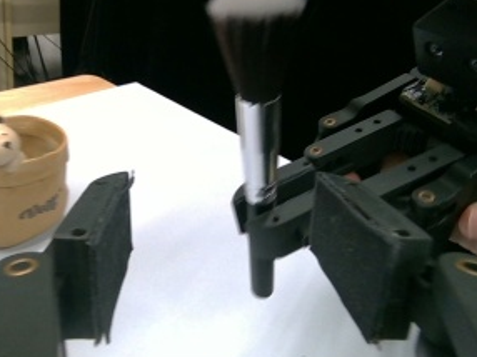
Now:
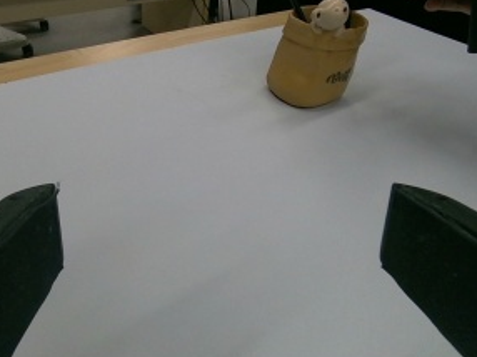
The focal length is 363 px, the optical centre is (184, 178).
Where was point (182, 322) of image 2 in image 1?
out of view
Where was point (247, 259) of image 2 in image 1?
out of view
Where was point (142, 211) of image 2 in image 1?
out of view
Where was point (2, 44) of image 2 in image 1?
out of view
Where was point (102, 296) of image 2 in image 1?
out of view
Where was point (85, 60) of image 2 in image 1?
out of view
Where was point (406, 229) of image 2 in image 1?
on the gripper
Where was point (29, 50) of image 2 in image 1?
out of view
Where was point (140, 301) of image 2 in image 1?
out of view
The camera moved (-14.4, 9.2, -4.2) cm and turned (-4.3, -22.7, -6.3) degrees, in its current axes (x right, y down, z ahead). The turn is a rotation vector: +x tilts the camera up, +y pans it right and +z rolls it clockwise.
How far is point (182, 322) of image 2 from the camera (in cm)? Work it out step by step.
Match in image 1: out of view, so can't triangulate
Depth ≈ 19.0 cm
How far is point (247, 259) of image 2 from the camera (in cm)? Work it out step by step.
Match in image 1: out of view, so can't triangulate
Depth ≈ 22.2 cm
